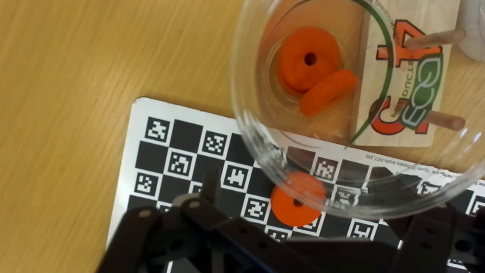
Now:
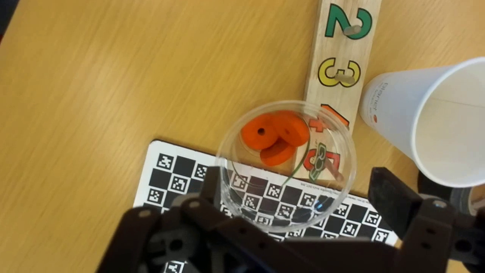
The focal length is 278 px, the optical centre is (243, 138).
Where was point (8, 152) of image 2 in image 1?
out of view
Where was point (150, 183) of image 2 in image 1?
[138, 165]
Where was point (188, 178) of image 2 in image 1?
[194, 154]
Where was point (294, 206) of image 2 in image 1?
[358, 190]
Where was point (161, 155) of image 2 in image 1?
[151, 120]
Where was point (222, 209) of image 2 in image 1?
[248, 201]
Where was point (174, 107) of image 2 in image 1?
[167, 45]
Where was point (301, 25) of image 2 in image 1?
out of view
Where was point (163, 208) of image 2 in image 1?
[158, 202]
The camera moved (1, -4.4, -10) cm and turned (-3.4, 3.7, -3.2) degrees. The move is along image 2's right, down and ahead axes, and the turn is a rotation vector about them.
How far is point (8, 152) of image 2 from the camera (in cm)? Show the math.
Same point in image 1: out of view, so can't triangulate
Depth ≈ 28.0 cm
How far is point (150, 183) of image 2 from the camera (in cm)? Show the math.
Same point in image 1: (138, 165)
Lens distortion: small
Without the rotation = (138, 165) rotated by (3.4, -3.7, 3.2) degrees = (116, 142)
Shift in y = 142 − 183 = -41 px
Pixels from centre = 142 − 138 = 4 px
Depth = (focal length × move down − pixels from centre × move ahead) ÷ shift = (278 × (-4.4) − 4 × (-10)) ÷ (-41) = (-1223.2 − (-40)) ÷ (-41) = -1183.2 ÷ (-41) = 28.9 cm
